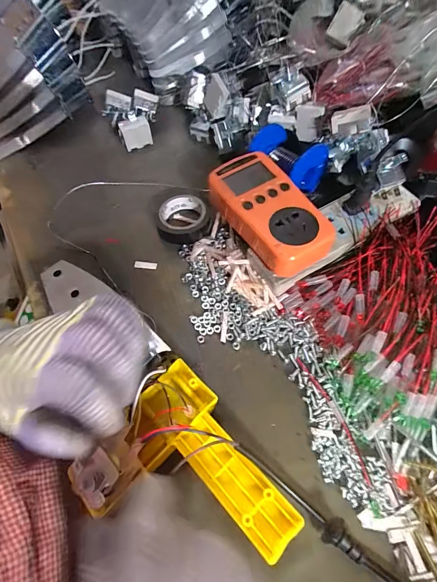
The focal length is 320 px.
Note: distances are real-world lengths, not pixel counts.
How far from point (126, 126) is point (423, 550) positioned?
49.4cm

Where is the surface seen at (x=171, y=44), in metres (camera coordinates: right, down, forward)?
(-0.062, -0.323, 0.421)

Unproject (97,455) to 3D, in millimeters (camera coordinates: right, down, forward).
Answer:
(-84, 114, 223)

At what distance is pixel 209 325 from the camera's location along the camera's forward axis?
308 millimetres

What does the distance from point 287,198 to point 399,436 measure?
0.218 m

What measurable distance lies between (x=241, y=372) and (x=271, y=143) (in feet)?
0.837

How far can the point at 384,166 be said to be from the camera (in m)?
0.315

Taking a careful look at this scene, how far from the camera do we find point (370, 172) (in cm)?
29.4

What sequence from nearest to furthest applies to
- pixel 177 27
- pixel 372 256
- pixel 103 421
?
pixel 103 421 → pixel 372 256 → pixel 177 27

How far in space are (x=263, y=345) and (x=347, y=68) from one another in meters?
0.328

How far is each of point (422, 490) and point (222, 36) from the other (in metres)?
0.550

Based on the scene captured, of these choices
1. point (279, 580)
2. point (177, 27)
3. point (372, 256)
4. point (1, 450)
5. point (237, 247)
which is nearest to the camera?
point (279, 580)

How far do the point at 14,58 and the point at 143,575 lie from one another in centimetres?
49.3

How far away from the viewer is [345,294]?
0.287m

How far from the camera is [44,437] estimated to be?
0.197 m

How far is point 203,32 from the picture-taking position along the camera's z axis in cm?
41.9

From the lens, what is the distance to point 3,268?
1.327 m

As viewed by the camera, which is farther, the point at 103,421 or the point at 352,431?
the point at 352,431

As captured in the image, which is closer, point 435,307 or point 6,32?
point 435,307

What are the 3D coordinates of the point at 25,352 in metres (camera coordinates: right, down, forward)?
(-0.112, 0.036, 0.188)

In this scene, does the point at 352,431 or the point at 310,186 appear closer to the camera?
the point at 352,431

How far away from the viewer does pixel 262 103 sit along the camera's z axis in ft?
1.299

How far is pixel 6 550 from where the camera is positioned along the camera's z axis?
0.204 m
